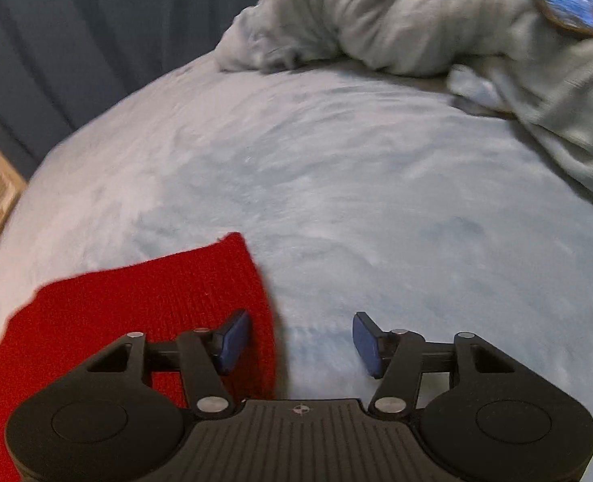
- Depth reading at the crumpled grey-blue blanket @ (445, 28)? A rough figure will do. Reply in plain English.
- The crumpled grey-blue blanket @ (445, 28) has a depth from the camera of 25 cm.
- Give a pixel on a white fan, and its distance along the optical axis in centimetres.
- I can't tell, because I don't see any white fan.
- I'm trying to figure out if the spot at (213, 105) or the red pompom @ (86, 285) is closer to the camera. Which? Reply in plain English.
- I don't see the red pompom anywhere in the frame.
